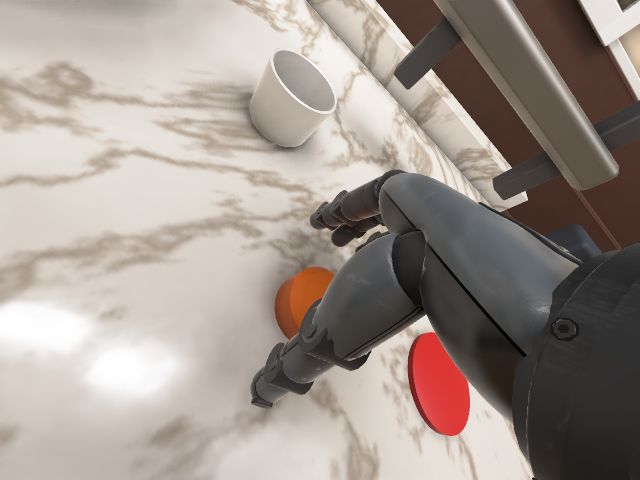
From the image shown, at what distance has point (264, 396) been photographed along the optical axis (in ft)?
0.434

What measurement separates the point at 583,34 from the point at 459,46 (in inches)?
8.36

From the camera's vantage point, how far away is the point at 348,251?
27.1 centimetres

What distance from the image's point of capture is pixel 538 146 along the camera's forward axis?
2.217 feet

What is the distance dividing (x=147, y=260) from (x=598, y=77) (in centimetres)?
84.2

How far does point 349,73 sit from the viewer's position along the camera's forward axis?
1.428 ft

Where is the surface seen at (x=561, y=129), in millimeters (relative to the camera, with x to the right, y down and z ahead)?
(227, -104, 258)

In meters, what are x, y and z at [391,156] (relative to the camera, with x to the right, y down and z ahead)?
(0.106, -0.124, 0.408)

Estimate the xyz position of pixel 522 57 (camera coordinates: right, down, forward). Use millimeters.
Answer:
(170, -153, 231)

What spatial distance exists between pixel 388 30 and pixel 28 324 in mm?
550

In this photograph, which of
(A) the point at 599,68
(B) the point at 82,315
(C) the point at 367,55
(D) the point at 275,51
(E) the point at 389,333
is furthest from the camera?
(A) the point at 599,68

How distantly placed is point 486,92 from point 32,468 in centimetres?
83.8

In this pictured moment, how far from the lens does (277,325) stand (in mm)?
196

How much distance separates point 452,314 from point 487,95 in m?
0.757

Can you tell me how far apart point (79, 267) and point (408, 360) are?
0.259 m

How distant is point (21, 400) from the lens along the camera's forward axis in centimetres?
11.5

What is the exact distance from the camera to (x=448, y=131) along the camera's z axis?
519 mm

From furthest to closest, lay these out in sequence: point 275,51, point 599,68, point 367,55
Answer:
point 599,68
point 367,55
point 275,51

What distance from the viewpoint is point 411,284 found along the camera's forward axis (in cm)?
8.2

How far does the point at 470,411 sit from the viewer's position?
28.5cm

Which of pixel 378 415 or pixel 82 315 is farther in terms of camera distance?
pixel 378 415

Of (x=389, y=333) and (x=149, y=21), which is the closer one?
(x=389, y=333)

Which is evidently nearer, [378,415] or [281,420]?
[281,420]
